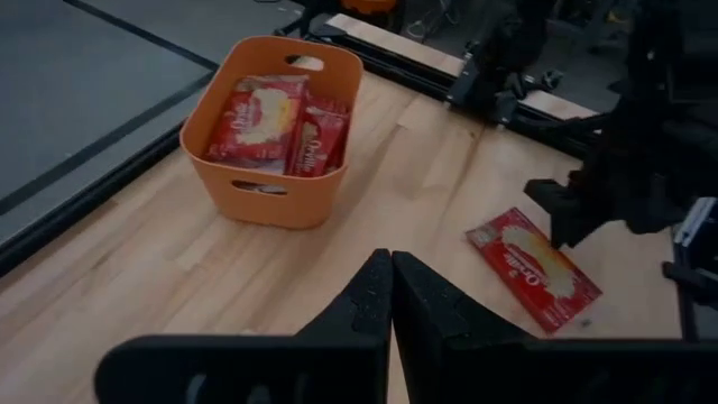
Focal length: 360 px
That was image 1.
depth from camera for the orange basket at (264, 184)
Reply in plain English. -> In this image, the depth of the orange basket at (264, 184) is roughly 403 millimeters.
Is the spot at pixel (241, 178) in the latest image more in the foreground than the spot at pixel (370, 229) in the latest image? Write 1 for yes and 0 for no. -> 1
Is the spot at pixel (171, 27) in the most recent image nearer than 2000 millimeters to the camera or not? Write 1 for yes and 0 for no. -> 0
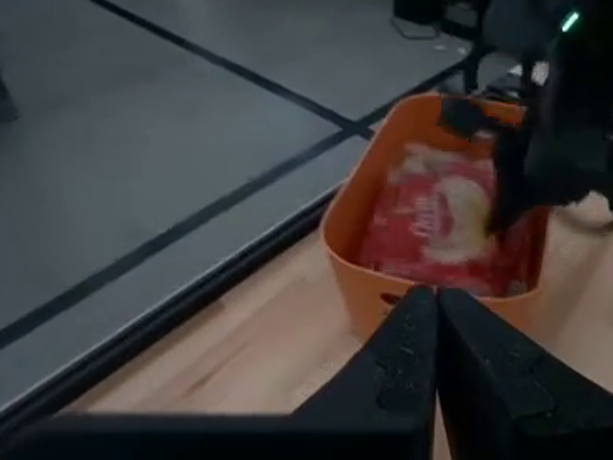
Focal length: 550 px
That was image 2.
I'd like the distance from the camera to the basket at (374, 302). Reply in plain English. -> From the viewpoint of this photo, the basket at (374, 302) is 440 millimeters away.
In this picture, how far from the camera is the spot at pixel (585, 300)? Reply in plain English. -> The picture puts the spot at pixel (585, 300) at a depth of 518 millimeters.
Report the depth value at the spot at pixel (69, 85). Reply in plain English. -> In this image, the depth of the spot at pixel (69, 85) is roughly 2992 millimeters.
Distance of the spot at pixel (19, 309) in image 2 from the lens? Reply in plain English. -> The spot at pixel (19, 309) in image 2 appears at a camera distance of 1862 millimeters.
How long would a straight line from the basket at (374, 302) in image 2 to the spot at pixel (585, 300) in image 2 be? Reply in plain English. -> A string stretched from the basket at (374, 302) in image 2 to the spot at pixel (585, 300) in image 2 would measure 239 millimeters.
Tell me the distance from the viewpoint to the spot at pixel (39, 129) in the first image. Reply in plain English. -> The spot at pixel (39, 129) in the first image is at a depth of 1765 millimeters.
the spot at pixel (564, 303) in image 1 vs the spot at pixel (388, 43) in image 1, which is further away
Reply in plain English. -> Of the spot at pixel (564, 303) in image 1 and the spot at pixel (388, 43) in image 1, the more distant from the viewpoint is the spot at pixel (388, 43) in image 1.
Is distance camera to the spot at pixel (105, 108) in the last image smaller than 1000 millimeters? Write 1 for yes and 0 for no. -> 0
